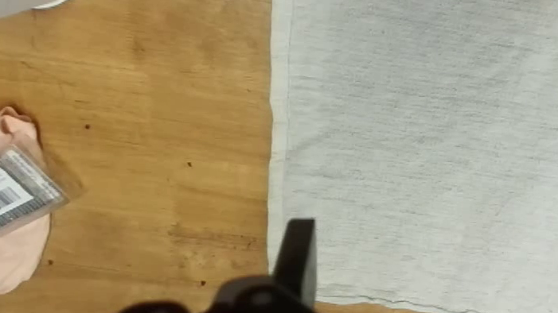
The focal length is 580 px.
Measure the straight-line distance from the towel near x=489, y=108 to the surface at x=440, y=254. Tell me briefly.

Around 17.0 cm, point to point.

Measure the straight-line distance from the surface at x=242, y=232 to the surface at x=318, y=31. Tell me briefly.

Around 23.2 cm, point to point.

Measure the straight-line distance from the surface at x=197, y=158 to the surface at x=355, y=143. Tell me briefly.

Around 15.1 cm, point to point.

